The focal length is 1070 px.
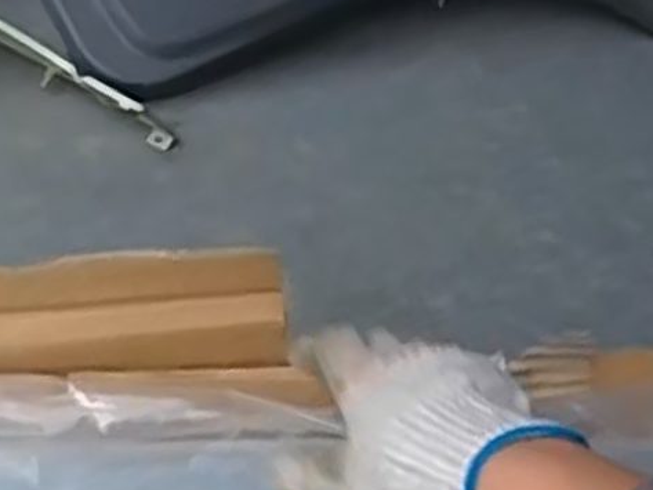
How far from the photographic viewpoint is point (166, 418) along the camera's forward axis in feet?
1.804

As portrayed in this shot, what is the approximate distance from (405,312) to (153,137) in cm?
32.8

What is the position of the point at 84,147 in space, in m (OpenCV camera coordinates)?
(-0.239, -0.097, 1.045)

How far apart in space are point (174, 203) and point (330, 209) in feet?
0.481

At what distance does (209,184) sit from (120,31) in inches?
8.10

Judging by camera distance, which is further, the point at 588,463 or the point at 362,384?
the point at 362,384

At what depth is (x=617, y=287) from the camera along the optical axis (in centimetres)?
94.3

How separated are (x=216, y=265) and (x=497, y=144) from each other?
0.532 meters

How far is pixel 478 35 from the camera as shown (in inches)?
48.20

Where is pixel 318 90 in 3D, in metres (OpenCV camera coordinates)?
(-0.009, -0.169, 1.154)

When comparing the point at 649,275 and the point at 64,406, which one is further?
the point at 649,275

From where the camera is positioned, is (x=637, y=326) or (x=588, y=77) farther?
(x=588, y=77)

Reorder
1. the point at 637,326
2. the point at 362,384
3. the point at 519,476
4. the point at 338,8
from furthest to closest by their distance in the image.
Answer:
the point at 338,8
the point at 637,326
the point at 362,384
the point at 519,476

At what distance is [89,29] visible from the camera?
109.3cm

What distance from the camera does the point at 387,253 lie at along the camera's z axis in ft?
3.103

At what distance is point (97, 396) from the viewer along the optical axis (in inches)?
21.53

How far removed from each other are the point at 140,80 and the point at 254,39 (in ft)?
0.450

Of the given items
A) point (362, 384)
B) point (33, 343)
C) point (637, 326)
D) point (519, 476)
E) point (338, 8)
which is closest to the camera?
point (519, 476)

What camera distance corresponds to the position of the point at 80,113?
3.537ft

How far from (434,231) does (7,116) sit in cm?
45.0

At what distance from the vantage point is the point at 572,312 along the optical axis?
2.996 feet

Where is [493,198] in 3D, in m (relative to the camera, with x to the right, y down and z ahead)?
(0.158, -0.045, 1.015)

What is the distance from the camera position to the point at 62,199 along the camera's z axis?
0.994 meters
